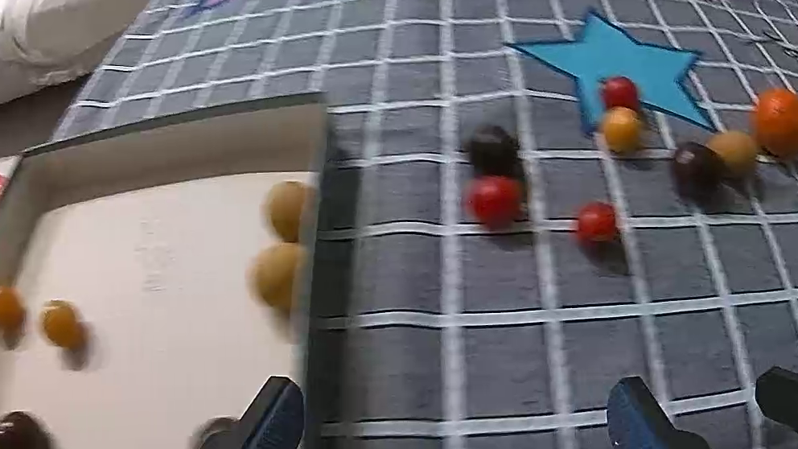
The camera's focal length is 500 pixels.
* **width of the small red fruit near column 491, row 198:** 2.3 cm.
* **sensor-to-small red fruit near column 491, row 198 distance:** 20.4 cm.
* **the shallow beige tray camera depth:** 21.9 cm.
